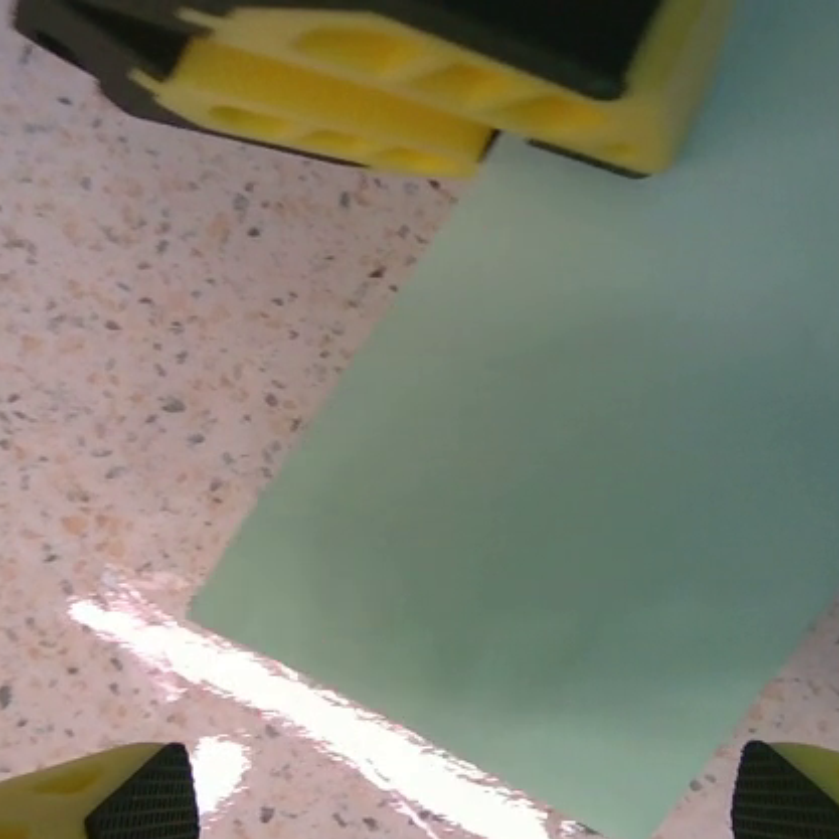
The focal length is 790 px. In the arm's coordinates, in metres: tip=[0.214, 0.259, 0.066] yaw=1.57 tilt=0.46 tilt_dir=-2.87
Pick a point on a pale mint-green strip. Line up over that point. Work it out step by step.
Pale mint-green strip: pixel (675, 441)
Where the gripper would land: (504, 665)
Gap right in the picture ≈ 0.032 m
Gap up in the picture ≈ 0.042 m
Picture right, in the arm's axes = (cos(yaw), sin(yaw)) = (cos(1.57), sin(1.57)) = (0.001, 1.000)
Picture up, in the arm's axes = (-sin(yaw), cos(yaw)) = (-1.000, 0.001)
Move = gap right × picture right + gap up × picture up = 0.032 × (0.001, 1.000) + 0.042 × (-1.000, 0.001) = (-0.042, 0.032) m
Target = tip + move = (0.214, 0.259) + (-0.042, 0.032) = (0.172, 0.291) m
Distance to move = √((-0.042)² + 0.032²) = 0.053 m
Lined up already (within 0.02 m)? 0.053 ≥ 0.02, so no
